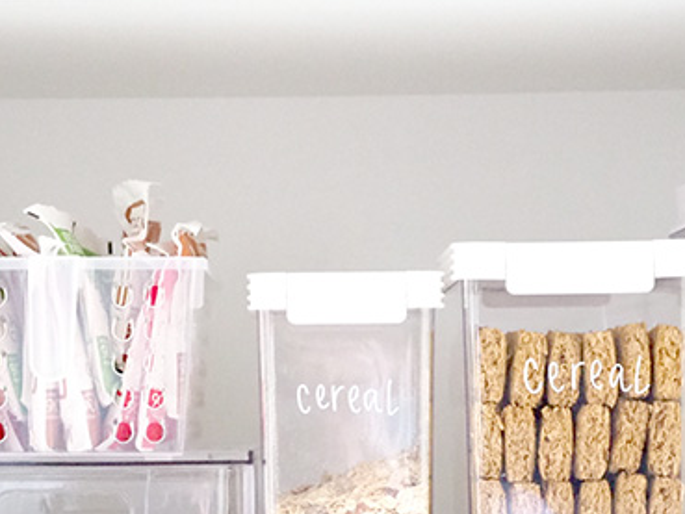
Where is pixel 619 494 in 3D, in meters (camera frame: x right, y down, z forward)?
(0.19, 0.16, 1.01)

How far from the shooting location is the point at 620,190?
1.37 m

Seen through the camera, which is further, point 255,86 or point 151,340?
point 255,86

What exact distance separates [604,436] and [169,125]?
1.79ft

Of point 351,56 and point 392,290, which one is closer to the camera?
point 392,290

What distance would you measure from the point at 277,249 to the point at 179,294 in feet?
1.07

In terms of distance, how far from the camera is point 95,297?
40.2 inches

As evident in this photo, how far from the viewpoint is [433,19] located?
1092mm

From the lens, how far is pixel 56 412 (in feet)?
3.32

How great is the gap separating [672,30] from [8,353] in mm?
557

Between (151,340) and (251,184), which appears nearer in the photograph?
(151,340)

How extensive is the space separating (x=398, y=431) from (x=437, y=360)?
64 millimetres

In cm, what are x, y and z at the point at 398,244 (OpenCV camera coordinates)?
(5, -1, 136)

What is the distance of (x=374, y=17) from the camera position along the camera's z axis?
1.08 metres

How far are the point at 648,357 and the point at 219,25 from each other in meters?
0.39

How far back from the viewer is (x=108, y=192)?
1344mm

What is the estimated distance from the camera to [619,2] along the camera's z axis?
1.06m

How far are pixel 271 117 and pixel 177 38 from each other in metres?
0.25

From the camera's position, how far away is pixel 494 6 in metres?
1.06

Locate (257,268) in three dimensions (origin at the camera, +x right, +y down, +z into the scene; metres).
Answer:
(-0.08, 0.01, 1.34)

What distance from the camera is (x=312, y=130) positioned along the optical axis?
1.37m
